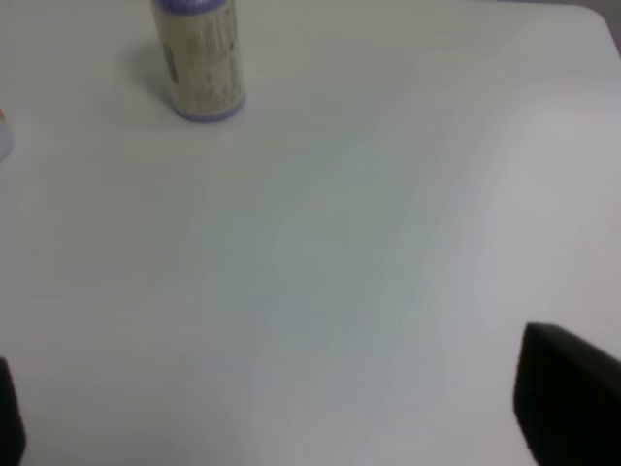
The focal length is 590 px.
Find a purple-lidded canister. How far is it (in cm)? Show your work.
Pixel: (199, 58)
Edges: (166, 63), (240, 54)
Apparent span = √((240 − 166)² + (63 − 54)²) = 75 px
Physical span ≈ 6.0 cm
Distance from the camera = focal length × physical span / apparent span = 590 × 6.0 / 75 = 47.2 cm
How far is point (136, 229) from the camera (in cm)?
44.6
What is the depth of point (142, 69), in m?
0.552
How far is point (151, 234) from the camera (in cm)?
44.4
